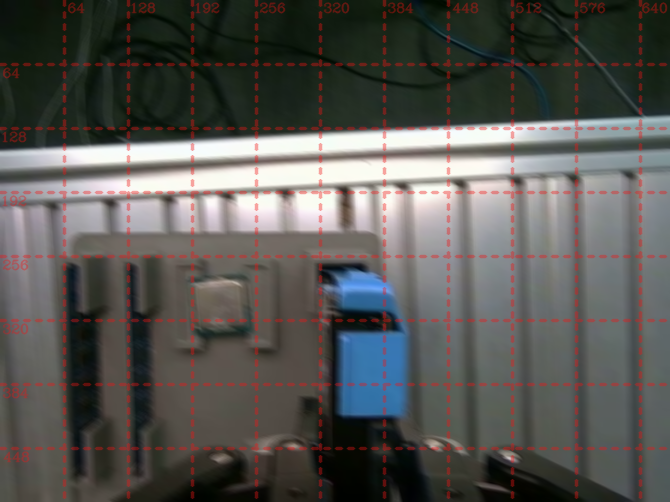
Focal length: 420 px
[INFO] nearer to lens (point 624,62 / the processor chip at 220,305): The processor chip at 220,305.
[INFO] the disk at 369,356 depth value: 0.117 m.
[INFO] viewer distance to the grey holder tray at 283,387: 0.279 m.
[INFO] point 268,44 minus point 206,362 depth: 0.825 m.
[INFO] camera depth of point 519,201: 0.287 m.
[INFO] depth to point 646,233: 0.287 m.
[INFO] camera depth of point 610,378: 0.292 m.
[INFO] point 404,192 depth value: 0.286 m.
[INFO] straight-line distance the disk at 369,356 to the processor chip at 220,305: 0.169 m.
